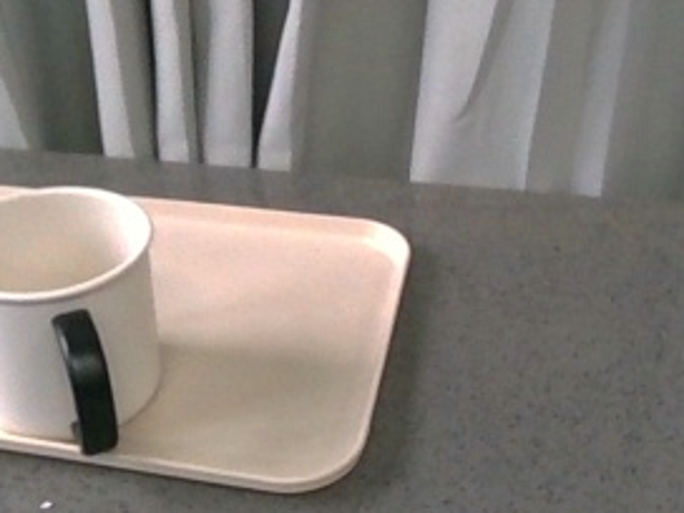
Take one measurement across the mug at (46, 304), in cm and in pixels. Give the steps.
Real size ~ 11.9 cm
Edges: (40, 190), (55, 439)
Size in pixels = sqrt((55 - 40)**2 + (439 - 190)**2) = 249 px
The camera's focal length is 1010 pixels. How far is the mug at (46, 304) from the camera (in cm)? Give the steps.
Distance = focal length * real size / size in pixels = 1010 * 11.9 / 249 = 48.3 cm
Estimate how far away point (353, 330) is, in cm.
53.1
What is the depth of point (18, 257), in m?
0.483
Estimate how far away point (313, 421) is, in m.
0.471
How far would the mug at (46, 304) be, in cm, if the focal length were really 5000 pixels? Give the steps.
Distance = focal length * real size / size in pixels = 5000 * 11.9 / 249 = 239.0 cm
